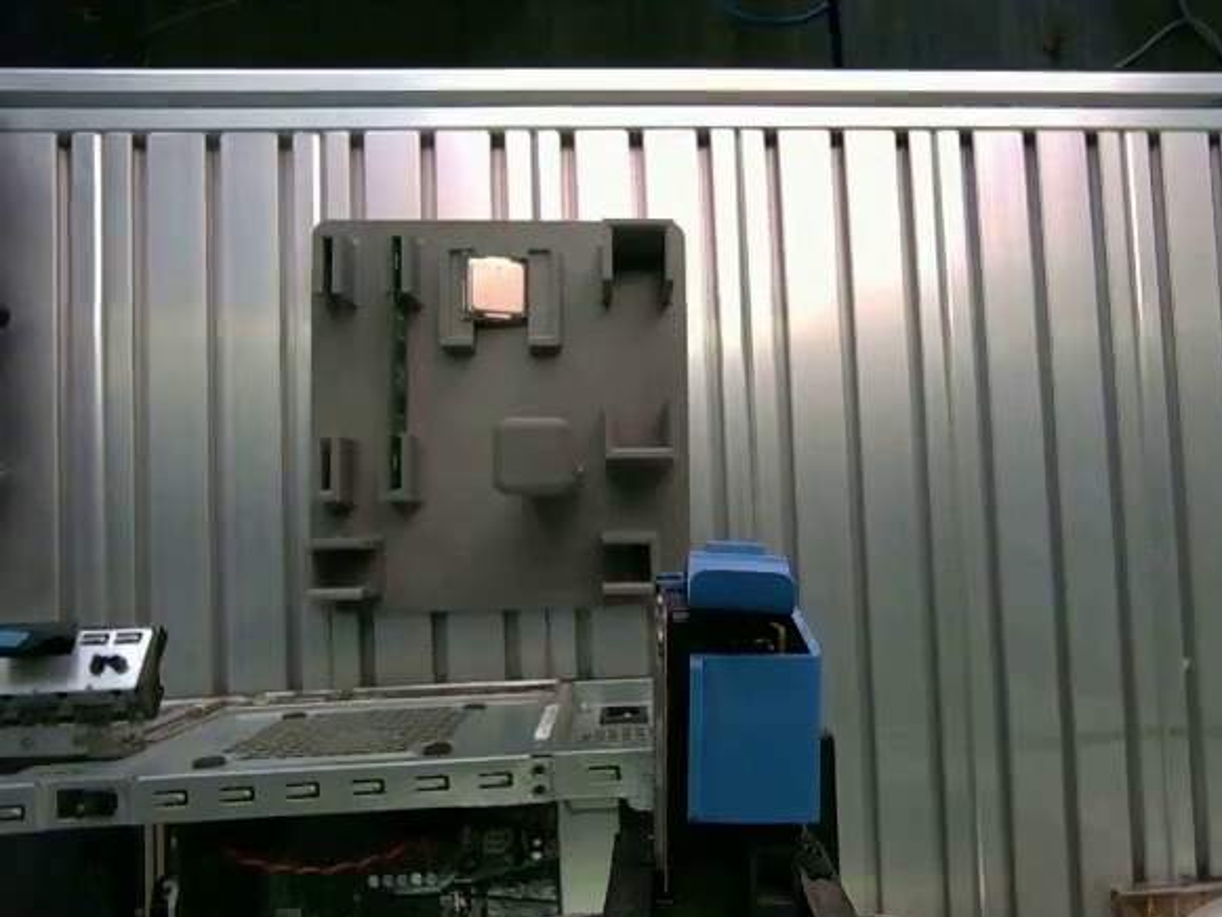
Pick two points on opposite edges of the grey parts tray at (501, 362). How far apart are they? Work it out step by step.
Real size ≈ 21.3 cm
Edges: (500, 223), (500, 608)
Size in the image = 608 − 223 = 385 px
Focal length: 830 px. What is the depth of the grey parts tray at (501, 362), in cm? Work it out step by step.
Depth = focal length × real size / size in the image = 830 × 21.3 / 385 = 45.9 cm
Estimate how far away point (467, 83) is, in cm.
47.1
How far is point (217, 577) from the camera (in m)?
0.45
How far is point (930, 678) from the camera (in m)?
0.47
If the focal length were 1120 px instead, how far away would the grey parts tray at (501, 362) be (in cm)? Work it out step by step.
Depth = focal length × real size / size in the image = 1120 × 21.3 / 385 = 62.0 cm
